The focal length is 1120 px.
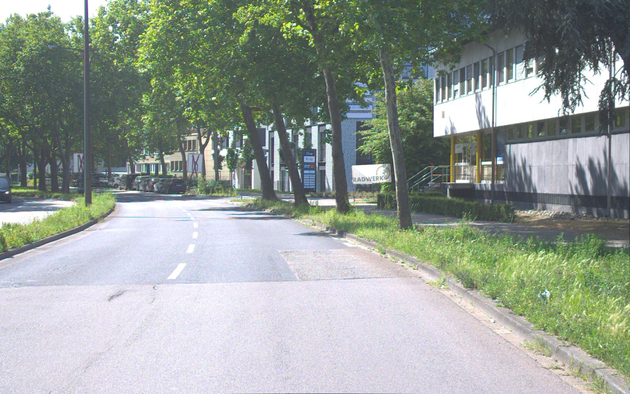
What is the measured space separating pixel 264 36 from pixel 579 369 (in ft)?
137

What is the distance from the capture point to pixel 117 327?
11056 millimetres

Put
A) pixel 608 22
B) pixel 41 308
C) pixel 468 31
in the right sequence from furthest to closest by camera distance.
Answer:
pixel 608 22 > pixel 468 31 > pixel 41 308

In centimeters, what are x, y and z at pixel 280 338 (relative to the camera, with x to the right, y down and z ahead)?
(-30, 132, 1029)

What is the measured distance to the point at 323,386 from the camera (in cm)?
804

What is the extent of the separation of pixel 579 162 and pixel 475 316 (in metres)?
33.9

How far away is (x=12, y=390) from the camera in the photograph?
26.1 feet

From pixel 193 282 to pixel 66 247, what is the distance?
9.22 metres

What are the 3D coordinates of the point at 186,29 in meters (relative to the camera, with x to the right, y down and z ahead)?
(-5.13, -6.60, 45.55)

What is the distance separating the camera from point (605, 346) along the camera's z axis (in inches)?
330

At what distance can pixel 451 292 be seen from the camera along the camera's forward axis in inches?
543

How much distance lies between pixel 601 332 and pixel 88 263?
40.0 feet

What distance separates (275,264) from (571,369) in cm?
1059

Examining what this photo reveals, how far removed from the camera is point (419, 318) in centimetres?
1138

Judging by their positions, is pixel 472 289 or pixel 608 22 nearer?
pixel 472 289

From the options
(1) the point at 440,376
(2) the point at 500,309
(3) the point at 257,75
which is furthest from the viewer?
(3) the point at 257,75

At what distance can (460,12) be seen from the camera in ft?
78.2

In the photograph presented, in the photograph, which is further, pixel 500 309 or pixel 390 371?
pixel 500 309

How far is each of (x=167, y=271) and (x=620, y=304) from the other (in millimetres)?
8704

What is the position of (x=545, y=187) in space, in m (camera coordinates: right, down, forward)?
(10.08, -0.21, 48.76)

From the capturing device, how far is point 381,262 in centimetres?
1861

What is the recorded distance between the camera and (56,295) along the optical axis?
14.2 metres
